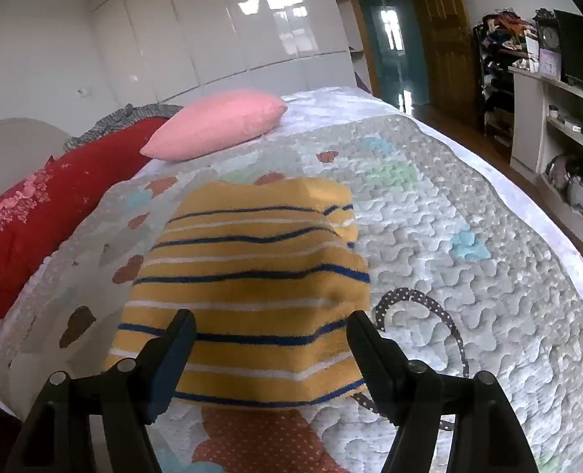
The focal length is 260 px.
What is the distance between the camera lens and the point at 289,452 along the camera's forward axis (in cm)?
11.9

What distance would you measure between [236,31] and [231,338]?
2.276 m

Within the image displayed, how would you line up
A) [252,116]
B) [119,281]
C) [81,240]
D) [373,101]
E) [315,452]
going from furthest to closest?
[373,101], [252,116], [81,240], [119,281], [315,452]

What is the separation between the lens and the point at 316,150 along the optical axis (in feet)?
1.589

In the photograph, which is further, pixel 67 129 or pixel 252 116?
pixel 67 129

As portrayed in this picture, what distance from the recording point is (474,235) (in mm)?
223

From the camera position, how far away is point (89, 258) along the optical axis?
1.237ft

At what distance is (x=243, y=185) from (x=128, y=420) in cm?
27.6

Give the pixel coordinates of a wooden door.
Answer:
(443, 38)

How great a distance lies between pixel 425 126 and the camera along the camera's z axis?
50.4cm

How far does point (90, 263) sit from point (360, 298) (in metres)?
0.458

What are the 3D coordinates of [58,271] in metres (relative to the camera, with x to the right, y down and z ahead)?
(-0.479, 0.069, 0.369)

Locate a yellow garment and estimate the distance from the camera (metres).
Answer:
(251, 273), 0.167 metres

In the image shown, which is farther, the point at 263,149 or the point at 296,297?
the point at 263,149

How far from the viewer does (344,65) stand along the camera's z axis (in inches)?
71.46

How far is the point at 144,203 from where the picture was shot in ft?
1.697

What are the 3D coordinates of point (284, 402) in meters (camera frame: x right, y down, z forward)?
(-0.003, 0.097, 0.129)

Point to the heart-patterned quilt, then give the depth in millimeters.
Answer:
(465,249), 212 millimeters

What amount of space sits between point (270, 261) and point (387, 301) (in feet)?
0.330

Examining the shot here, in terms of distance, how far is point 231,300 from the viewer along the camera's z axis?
159 mm
